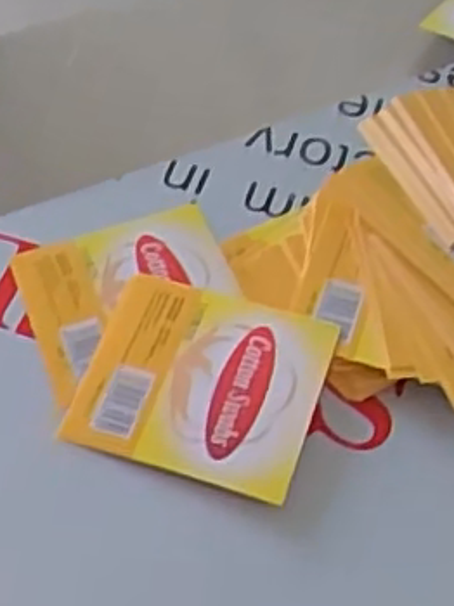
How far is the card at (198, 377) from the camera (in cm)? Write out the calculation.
Edge pixels: (93, 352), (312, 419)
Real span ≈ 4.4 cm
Span in the image = sqrt((312 - 93)^2 + (419 - 352)^2) = 229 px
Focal length ≈ 1010 px
Distance from the camera = focal length * real span / span in the image = 1010 * 4.4 / 229 = 19.4 cm
